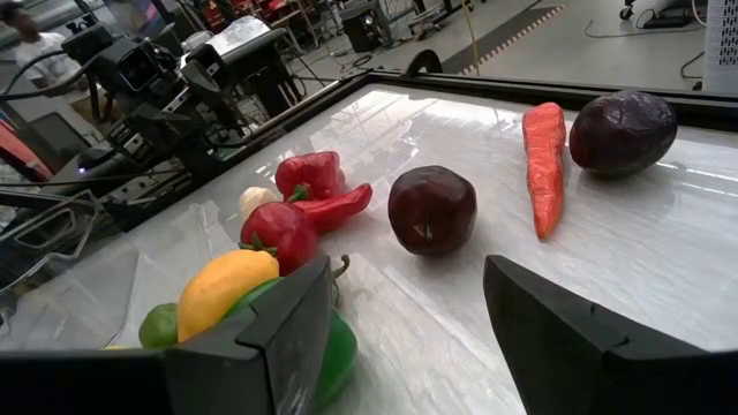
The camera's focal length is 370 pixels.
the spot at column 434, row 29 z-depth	4.51 meters
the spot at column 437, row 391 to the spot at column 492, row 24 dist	4.21 meters
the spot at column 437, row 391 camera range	0.21 meters
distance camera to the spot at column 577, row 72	2.27 meters
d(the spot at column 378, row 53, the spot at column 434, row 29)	0.75 meters
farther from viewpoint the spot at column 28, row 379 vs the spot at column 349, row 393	the spot at column 349, row 393
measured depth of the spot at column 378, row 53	4.81 meters
